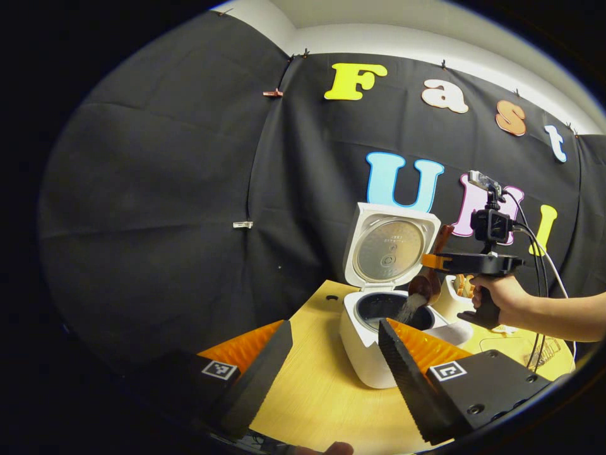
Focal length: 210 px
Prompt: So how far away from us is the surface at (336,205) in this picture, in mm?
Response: 828 millimetres

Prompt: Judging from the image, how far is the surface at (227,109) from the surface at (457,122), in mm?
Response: 978 millimetres

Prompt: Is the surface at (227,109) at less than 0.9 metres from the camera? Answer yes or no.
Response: yes

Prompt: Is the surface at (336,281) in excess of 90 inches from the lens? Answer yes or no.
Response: no

